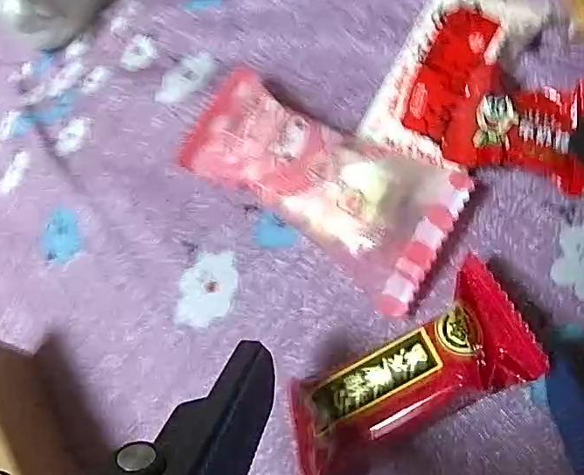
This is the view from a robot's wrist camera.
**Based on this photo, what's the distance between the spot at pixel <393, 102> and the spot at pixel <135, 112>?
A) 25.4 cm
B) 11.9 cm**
B)

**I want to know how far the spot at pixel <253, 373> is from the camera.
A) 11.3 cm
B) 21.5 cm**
A)

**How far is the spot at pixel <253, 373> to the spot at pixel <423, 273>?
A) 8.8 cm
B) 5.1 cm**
B)

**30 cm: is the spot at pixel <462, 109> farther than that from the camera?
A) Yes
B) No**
B)

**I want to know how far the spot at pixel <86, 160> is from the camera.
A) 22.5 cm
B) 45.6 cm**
A)

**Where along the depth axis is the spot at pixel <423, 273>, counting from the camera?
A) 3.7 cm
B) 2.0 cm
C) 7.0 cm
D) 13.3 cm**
D)

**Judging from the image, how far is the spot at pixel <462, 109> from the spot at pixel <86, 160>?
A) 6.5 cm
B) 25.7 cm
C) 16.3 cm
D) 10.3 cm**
C)

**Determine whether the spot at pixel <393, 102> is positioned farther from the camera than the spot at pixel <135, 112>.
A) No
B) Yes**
A)

